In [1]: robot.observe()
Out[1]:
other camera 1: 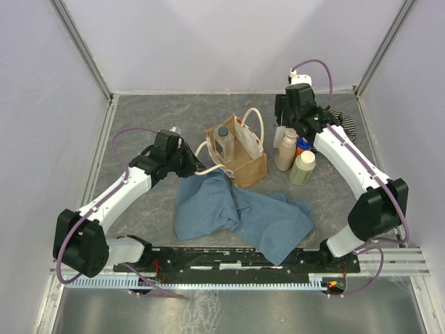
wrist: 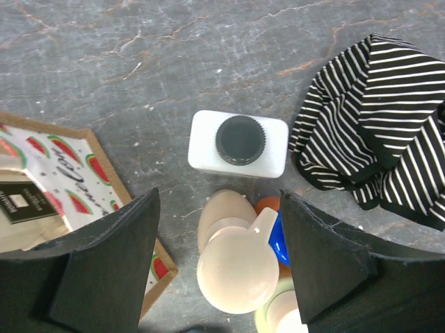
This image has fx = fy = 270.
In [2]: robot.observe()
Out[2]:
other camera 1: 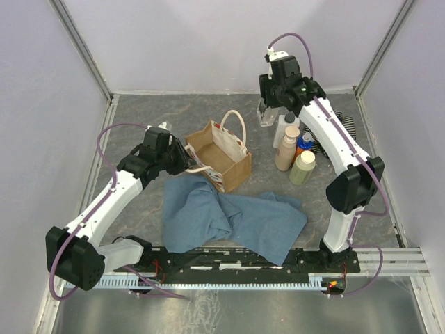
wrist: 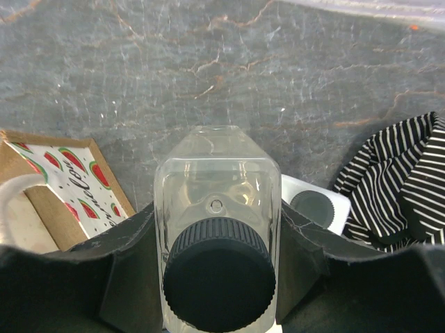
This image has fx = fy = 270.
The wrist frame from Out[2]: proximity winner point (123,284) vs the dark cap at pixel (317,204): Point (123,284)
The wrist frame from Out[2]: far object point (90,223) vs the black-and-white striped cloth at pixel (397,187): The black-and-white striped cloth at pixel (397,187)
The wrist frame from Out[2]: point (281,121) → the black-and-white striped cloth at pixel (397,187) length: 17.9 cm
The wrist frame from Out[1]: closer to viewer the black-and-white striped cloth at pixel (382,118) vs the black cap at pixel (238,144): The black cap
